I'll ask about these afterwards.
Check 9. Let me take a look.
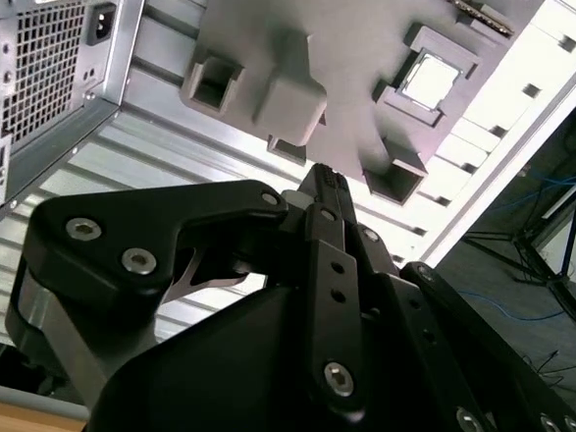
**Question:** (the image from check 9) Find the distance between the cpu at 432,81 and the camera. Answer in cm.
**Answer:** About 29.3 cm.

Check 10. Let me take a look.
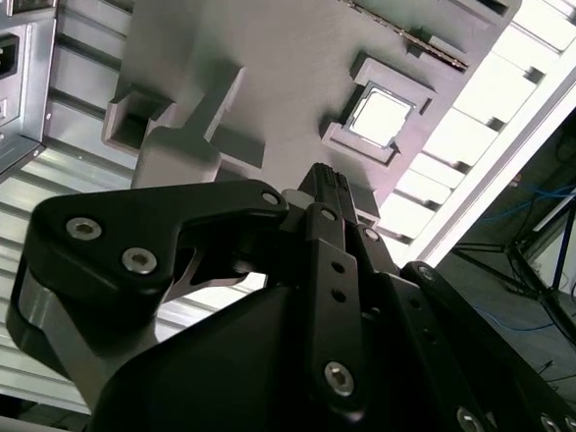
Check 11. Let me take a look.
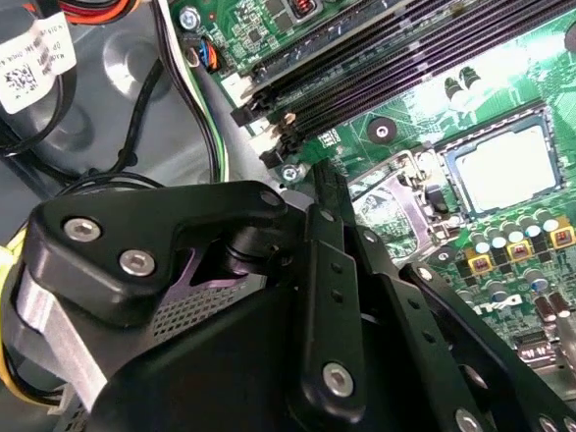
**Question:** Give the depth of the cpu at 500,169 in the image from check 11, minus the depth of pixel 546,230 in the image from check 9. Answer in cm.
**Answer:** -110.6 cm.

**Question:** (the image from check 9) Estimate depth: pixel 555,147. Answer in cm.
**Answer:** About 124.3 cm.

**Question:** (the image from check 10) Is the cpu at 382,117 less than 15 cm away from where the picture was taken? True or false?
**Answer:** False.

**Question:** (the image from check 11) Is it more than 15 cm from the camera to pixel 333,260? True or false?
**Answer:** False.

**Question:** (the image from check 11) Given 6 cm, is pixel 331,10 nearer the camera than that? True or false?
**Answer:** False.

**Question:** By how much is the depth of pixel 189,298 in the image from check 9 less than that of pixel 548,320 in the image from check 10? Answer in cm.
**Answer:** 119.9 cm.

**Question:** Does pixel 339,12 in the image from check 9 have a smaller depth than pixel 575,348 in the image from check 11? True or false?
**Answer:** False.

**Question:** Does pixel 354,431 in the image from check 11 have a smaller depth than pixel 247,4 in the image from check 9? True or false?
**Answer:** True.

